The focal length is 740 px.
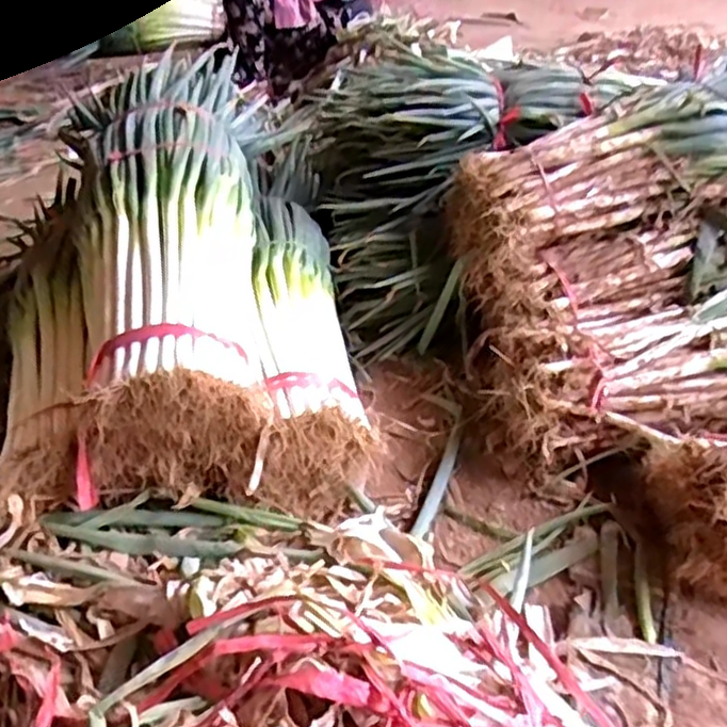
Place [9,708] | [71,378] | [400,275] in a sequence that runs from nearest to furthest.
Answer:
1. [9,708]
2. [71,378]
3. [400,275]

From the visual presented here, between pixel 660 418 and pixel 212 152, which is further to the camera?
pixel 212 152

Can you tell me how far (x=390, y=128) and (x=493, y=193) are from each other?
0.899ft

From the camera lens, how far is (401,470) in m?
1.17

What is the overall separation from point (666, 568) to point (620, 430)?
21.4 centimetres

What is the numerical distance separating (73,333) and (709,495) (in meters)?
0.96

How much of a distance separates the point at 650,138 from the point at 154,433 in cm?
98.7

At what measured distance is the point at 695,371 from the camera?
1.10 meters

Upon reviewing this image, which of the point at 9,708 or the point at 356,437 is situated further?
the point at 356,437

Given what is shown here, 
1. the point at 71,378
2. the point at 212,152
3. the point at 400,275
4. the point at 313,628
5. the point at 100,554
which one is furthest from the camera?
the point at 400,275

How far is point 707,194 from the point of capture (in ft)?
4.41

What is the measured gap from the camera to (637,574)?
3.204 ft

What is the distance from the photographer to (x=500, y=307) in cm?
127.0

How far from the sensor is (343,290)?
145.3 cm

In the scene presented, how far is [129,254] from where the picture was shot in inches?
43.18

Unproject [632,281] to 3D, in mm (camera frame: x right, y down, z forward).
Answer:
(478, -145, 1316)

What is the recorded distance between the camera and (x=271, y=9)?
8.626 ft

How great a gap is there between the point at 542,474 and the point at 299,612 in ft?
1.62

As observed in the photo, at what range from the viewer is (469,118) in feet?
4.59

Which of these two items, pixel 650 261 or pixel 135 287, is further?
pixel 650 261

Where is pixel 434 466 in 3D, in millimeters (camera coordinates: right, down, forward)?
(111, 162, 1165)

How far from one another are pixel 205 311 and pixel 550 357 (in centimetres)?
52.8

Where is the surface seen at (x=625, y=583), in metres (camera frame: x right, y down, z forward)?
(0.342, 0.288, 0.968)
